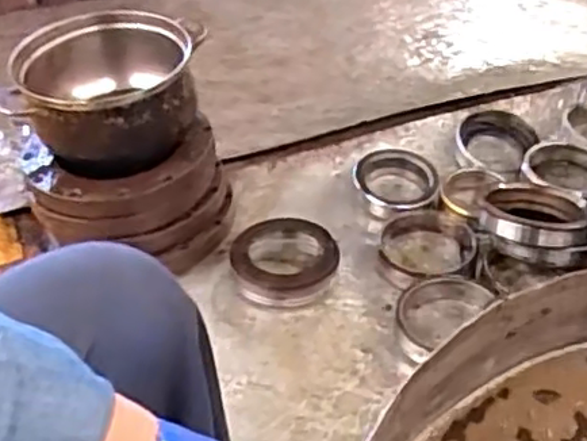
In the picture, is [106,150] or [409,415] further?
[106,150]

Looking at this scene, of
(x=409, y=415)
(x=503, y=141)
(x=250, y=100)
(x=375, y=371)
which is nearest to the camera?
(x=409, y=415)

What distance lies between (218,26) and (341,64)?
279 mm

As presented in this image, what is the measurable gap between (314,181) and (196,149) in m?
0.22

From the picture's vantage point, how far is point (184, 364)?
488mm

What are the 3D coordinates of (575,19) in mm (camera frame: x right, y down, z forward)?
(579, -414, 1527)

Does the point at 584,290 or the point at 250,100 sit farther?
the point at 250,100

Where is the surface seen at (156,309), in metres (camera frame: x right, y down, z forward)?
(-0.078, 0.052, 0.489)

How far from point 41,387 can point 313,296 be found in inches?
26.87

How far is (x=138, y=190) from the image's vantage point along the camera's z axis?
37.73 inches

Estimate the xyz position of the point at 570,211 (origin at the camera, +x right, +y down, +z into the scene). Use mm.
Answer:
(371, -11, 1009)

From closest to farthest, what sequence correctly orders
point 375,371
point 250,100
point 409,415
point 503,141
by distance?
point 409,415 < point 375,371 < point 503,141 < point 250,100

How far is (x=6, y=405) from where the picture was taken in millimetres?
326

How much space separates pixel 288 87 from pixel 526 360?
90.0 centimetres

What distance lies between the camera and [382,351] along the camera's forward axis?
94.5cm

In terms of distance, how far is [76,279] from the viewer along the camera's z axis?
48.6 cm

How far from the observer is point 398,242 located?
1.10 m

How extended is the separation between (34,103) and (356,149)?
0.44 meters

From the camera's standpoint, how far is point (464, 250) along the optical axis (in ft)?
3.44

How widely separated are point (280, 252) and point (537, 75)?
63.0cm

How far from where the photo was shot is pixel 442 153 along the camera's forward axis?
123.5cm

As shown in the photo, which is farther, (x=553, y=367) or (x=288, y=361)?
(x=288, y=361)

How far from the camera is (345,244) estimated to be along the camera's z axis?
1.12 meters
